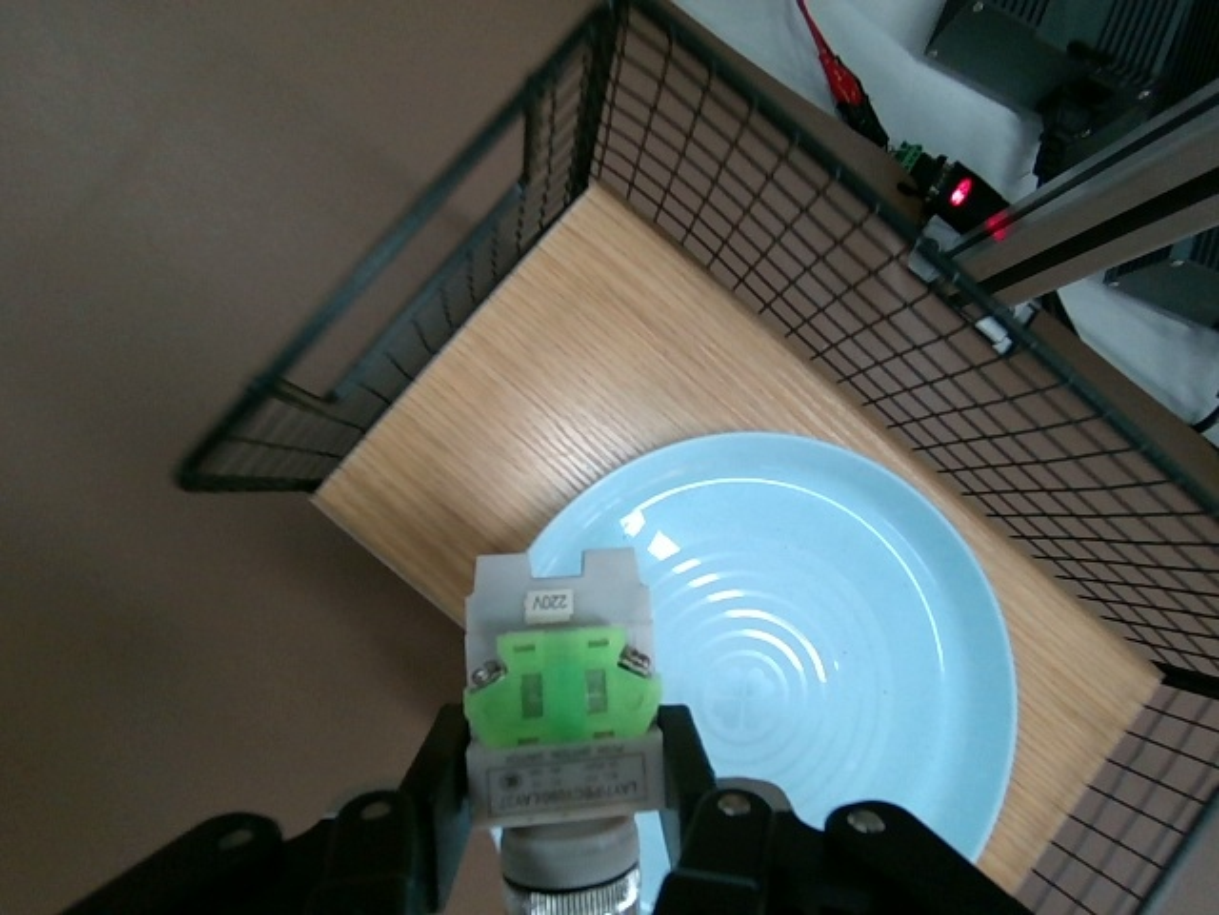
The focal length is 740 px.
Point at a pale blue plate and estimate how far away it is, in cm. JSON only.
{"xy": [819, 650], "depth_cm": 26.2}
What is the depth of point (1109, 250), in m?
0.33
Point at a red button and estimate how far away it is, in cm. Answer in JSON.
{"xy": [564, 696], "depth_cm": 13.7}
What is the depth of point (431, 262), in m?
0.41
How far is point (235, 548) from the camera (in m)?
0.40
